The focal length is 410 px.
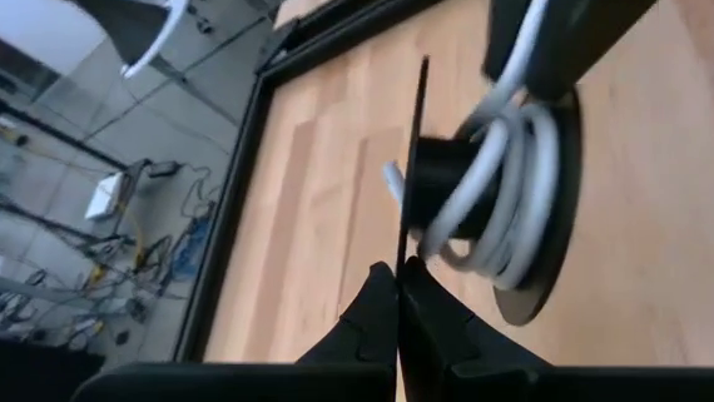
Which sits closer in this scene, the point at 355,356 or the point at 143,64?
the point at 355,356

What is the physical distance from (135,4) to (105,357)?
5.352 feet

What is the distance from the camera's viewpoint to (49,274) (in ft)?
7.887

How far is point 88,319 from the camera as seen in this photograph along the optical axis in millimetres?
2189

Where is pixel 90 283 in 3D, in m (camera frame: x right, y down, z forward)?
(-1.637, 0.509, 2.475)

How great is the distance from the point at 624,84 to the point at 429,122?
12.3 centimetres

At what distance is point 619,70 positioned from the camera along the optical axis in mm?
227

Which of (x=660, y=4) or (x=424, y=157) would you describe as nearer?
(x=424, y=157)

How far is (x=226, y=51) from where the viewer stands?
2.836 m

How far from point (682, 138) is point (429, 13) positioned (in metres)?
0.236

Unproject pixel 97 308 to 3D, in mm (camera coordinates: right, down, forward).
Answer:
(-1441, 598, 2225)

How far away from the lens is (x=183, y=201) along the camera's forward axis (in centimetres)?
221.0

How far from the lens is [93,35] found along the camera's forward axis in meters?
4.536

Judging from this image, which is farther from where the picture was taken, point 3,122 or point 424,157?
point 3,122

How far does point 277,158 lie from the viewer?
1.331ft

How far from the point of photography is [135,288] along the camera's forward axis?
6.857 ft

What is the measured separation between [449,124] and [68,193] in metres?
3.718
